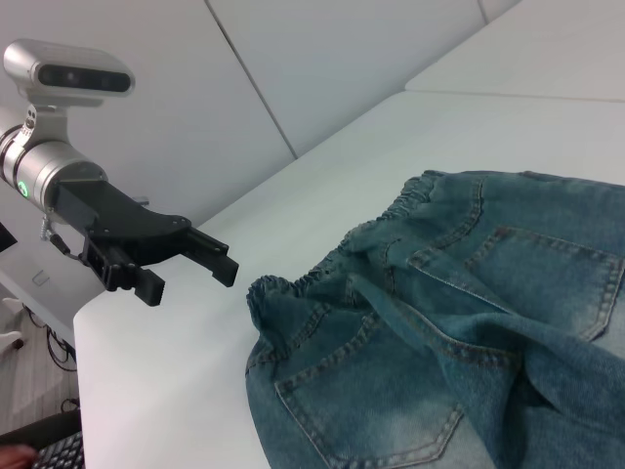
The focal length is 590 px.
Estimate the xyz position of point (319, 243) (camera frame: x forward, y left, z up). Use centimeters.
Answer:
(64.5, -0.1, -0.9)

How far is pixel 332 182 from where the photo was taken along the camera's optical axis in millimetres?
777

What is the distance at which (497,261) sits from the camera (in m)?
0.446

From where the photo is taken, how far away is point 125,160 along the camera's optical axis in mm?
844

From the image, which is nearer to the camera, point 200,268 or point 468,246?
point 468,246

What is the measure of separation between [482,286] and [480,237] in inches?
2.41

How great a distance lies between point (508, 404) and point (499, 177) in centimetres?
22.9

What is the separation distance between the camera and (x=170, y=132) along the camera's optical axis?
33.58 inches

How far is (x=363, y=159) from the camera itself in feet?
2.581

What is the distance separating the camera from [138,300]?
2.536ft

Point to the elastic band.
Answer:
[293,287]

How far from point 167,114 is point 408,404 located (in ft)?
1.979

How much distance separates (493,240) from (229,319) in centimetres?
28.1

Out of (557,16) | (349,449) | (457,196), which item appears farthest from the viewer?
(557,16)

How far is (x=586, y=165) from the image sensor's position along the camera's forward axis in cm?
51.0

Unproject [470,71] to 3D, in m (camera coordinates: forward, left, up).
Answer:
(0.860, -0.218, 0.237)

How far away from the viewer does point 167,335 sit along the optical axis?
64.8 cm

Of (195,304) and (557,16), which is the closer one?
(195,304)
